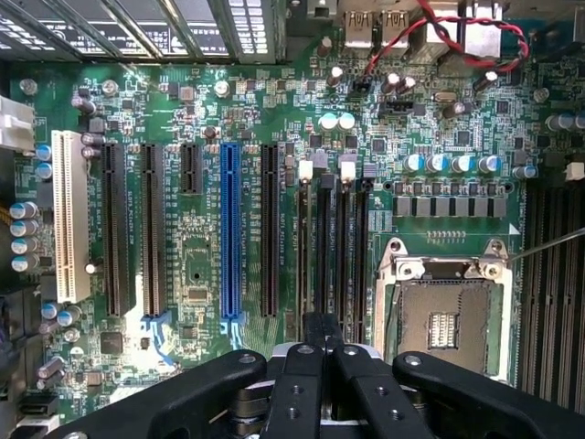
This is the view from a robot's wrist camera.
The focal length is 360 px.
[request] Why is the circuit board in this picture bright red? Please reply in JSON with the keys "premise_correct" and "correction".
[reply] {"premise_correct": false, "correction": "The circuit board is green, not red."}
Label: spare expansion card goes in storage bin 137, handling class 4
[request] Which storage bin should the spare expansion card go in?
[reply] The spare expansion card should go in storage bin 137.
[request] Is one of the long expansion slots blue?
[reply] Yes, one is blue.
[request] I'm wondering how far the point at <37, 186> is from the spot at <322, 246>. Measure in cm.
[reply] Roughly 15.4 centimetres.
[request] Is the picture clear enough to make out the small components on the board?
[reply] Yes, the board is evenly lit and mostly in focus, so many of the small components can be made out.
